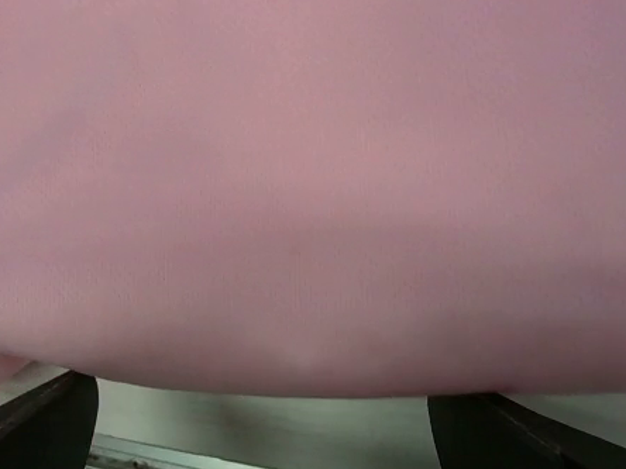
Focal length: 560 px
Taken left-right from the claw, the pink cloth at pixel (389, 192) is located 3.1cm right.
The gripper's remaining advance to be level with the pink cloth is 1.8cm.
